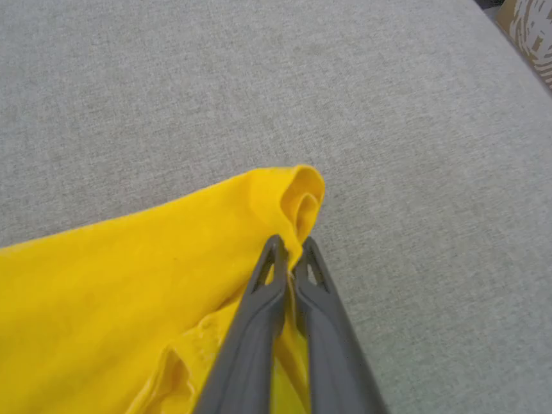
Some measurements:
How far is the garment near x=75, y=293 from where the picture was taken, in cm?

12.4

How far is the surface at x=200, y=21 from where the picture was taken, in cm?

18.7

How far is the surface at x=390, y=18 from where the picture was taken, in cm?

19.1

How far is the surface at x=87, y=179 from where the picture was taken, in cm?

15.0

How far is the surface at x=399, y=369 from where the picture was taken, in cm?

13.0

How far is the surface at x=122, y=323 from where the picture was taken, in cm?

12.0

